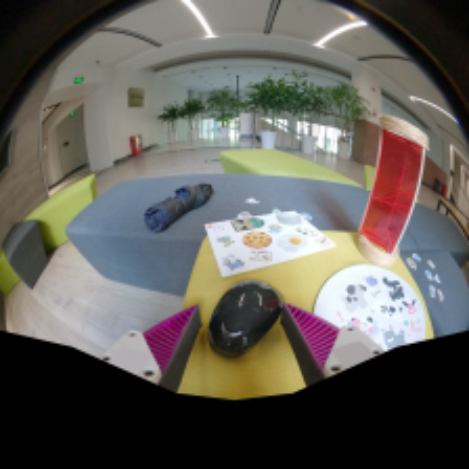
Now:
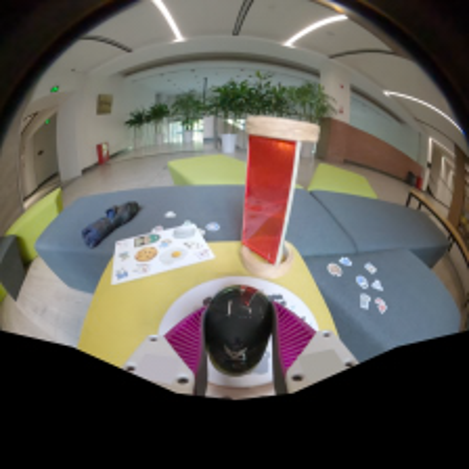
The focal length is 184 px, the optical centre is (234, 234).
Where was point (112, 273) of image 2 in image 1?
[216, 261]
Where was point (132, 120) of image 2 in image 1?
[166, 114]
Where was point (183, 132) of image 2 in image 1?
[218, 129]
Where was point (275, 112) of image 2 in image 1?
[313, 111]
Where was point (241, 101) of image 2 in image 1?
[280, 99]
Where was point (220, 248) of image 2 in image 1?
[335, 236]
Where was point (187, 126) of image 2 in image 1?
[222, 122]
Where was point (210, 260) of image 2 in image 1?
[334, 248]
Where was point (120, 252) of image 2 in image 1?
[217, 236]
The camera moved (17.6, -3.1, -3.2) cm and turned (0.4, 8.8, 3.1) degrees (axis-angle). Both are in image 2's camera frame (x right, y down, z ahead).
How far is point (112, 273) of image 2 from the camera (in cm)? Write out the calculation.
Same point in image 1: (216, 261)
Lens distortion: too large to triangulate
Estimated depth ≈ 30.3 cm
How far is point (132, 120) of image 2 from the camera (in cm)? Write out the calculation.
Same point in image 1: (166, 114)
Lens distortion: too large to triangulate
Estimated depth ≈ 453.5 cm
